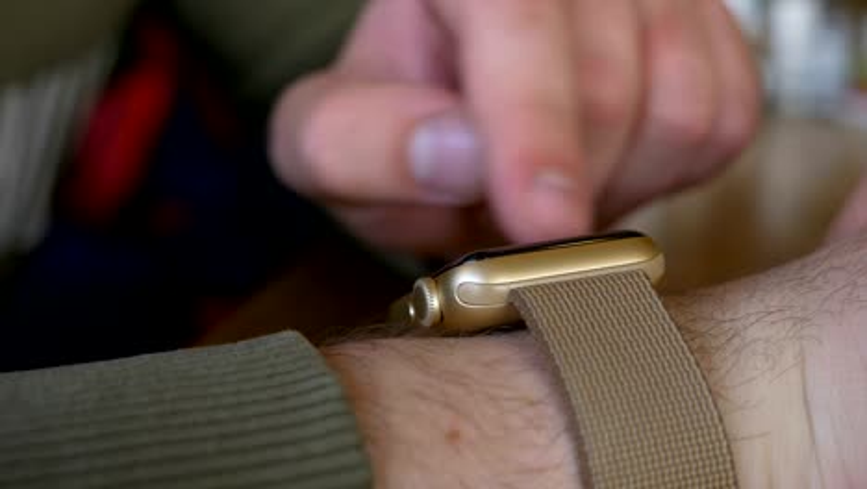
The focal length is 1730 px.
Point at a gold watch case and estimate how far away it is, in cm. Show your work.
Location: (514, 269)
Opposite edges: (389, 313), (654, 243)
Size in the image = sqrt((654 - 389)^2 + (313 - 243)^2) = 274 px
Real size ≈ 3.9 cm
Distance from the camera = focal length * real size / size in the image = 1730 * 3.9 / 274 = 24.6 cm
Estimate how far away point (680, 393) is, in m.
0.23
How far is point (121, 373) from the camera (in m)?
0.23
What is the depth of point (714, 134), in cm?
33.5
